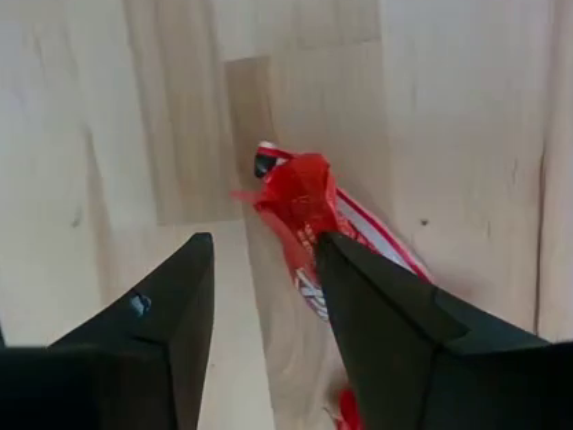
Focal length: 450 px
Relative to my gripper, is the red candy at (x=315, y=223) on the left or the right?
right
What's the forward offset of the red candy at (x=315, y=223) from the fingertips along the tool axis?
approx. 1.5 centimeters
